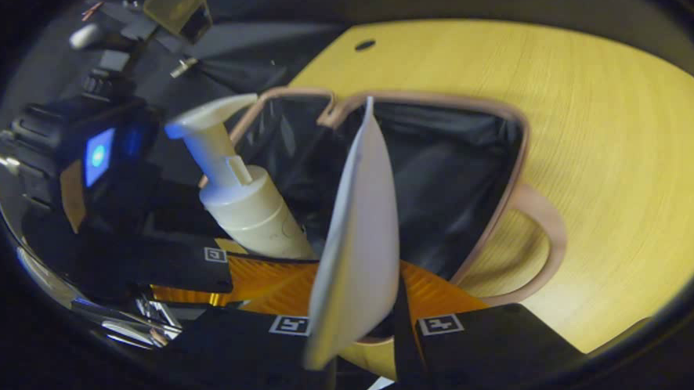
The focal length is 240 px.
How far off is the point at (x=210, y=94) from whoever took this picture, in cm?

57.9 centimetres.

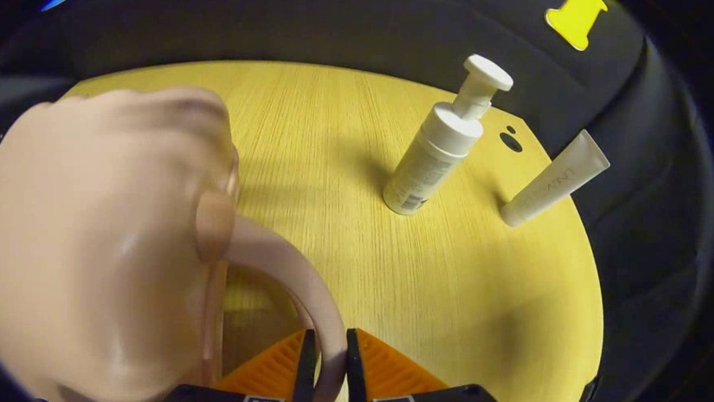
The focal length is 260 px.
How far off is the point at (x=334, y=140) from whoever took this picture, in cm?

31.6 centimetres.

